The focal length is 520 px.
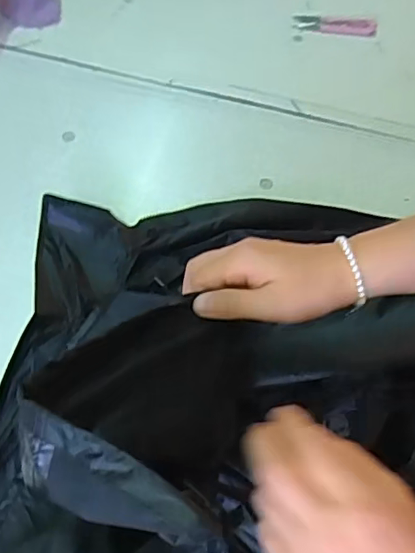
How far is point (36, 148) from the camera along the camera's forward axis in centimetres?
59.4

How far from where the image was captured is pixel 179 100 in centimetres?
65.3

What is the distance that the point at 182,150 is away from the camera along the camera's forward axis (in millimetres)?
608

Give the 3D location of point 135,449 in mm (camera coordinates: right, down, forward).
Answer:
(-44, 107, 304)

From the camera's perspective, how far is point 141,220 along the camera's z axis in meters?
0.55

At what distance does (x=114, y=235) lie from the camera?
1.708 ft

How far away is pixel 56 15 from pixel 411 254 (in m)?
0.55

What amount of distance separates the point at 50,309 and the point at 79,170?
0.19 meters

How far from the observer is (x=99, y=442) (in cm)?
23.6

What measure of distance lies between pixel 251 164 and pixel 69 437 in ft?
1.39

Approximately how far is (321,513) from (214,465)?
138 mm

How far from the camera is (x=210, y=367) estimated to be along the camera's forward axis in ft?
1.19

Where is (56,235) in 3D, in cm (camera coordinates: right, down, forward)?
(-14.4, -3.5, 50.6)

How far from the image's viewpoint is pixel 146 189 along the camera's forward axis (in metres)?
0.57

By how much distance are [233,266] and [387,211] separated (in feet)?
0.88

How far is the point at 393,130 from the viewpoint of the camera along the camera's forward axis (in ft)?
2.12

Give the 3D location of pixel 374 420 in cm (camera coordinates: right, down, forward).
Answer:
(12.3, 10.8, 38.0)
